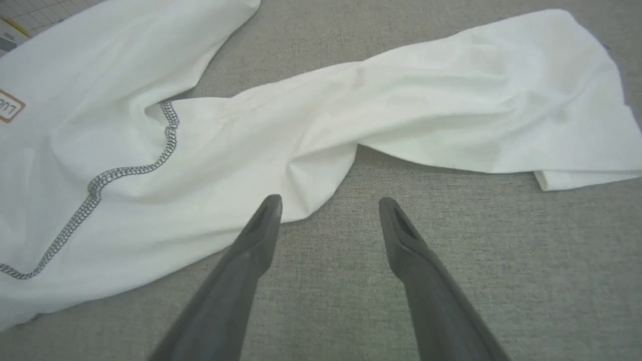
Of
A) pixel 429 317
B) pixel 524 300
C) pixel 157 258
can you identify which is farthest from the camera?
pixel 157 258

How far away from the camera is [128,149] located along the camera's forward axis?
153mm

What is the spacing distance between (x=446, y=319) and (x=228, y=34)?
0.255 meters

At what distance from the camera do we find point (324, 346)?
0.119m

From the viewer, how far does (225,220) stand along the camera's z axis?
14.1 centimetres

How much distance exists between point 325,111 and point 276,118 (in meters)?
0.031

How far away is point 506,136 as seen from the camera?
0.446 feet

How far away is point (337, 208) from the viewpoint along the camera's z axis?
14.3cm

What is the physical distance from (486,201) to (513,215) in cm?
1.5

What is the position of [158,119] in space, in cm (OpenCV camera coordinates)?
(-11.4, -4.2, 17.1)

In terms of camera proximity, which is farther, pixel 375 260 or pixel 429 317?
pixel 375 260

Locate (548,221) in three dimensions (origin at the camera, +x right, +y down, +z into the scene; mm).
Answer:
(119, 22, 126)

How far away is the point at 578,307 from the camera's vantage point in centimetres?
11.2

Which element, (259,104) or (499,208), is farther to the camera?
(259,104)

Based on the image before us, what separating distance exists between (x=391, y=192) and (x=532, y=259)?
0.077 metres

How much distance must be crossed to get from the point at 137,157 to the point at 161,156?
0.015 metres

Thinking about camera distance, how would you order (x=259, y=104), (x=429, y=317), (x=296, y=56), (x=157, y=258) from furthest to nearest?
(x=296, y=56) > (x=259, y=104) > (x=157, y=258) > (x=429, y=317)

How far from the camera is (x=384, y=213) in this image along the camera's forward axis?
0.097 m

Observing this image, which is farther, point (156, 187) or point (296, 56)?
point (296, 56)

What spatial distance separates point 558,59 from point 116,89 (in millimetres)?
288

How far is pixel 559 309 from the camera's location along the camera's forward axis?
11.3 cm

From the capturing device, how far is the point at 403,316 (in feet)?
0.393

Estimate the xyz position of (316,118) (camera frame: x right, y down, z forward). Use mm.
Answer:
(-3, -36, 146)
